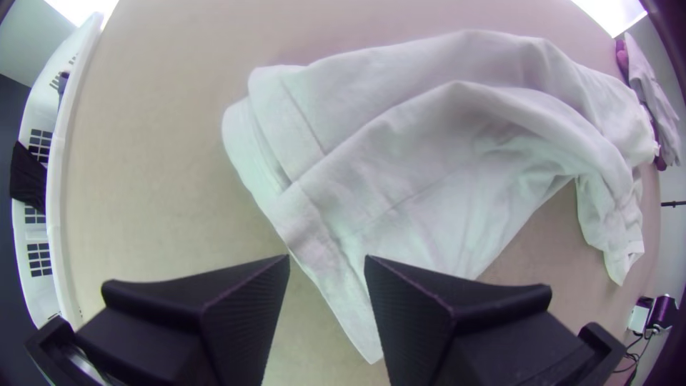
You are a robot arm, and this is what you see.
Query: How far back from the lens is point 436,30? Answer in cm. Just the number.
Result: 15.5
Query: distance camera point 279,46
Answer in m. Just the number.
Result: 0.158
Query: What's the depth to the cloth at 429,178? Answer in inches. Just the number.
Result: 5.6
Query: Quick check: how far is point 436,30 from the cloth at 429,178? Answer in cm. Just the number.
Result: 13.2
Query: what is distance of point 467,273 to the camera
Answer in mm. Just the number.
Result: 141
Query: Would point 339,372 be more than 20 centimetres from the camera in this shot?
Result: no
